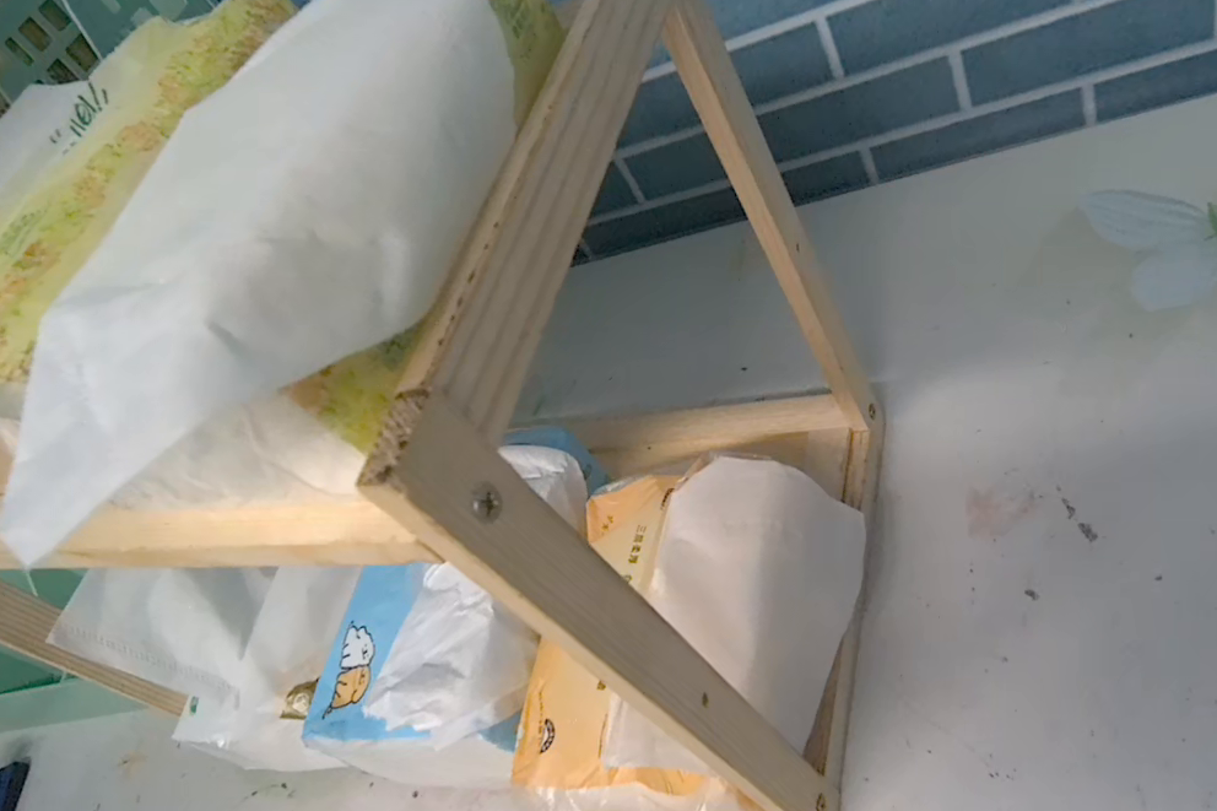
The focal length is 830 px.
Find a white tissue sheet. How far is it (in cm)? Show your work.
Location: (276, 252)
Edges: (1, 510), (498, 26)
Apparent span = √((498 − 1)² + (510 − 26)²) = 694 px
True span ≈ 12.2 cm
Distance from the camera = focal length × true span ÷ apparent span = 830 × 12.2 ÷ 694 = 14.6 cm
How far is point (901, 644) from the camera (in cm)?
33.6
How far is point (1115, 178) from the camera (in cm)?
41.8
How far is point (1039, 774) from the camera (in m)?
0.290
